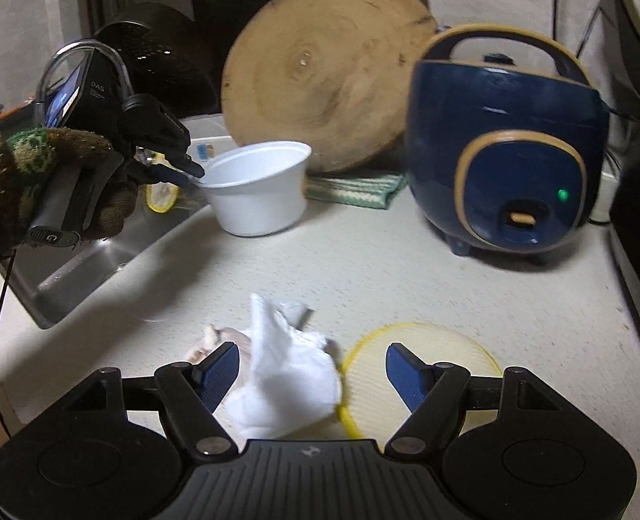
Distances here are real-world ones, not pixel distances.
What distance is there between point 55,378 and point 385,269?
333 mm

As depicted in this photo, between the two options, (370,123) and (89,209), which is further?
(370,123)

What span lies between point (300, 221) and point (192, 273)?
5.72 inches

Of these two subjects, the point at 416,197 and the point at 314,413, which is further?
the point at 416,197

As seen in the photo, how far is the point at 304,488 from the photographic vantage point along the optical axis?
4.4 centimetres

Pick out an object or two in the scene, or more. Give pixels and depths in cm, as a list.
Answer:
- yellow-rimmed disc (448, 345): 22.4 cm
- green striped cloth (351, 187): 44.5 cm
- bowl (258, 183): 33.6 cm
- blue rice cooker (507, 147): 20.6 cm

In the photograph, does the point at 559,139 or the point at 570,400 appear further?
the point at 559,139

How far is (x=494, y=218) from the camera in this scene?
240 mm

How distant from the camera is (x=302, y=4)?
40.1 cm

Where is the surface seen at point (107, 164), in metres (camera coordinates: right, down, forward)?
(-0.162, -0.074, 0.209)

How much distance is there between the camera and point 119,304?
0.30 m

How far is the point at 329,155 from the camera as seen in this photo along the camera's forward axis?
0.46 m

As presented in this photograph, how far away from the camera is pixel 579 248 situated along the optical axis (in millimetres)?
299

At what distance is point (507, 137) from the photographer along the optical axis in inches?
7.99

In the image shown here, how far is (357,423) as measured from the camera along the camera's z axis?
182mm

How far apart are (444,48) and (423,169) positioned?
0.415ft

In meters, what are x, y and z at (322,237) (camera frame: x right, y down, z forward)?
(0.003, -0.025, 0.370)

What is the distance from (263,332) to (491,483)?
0.18 m
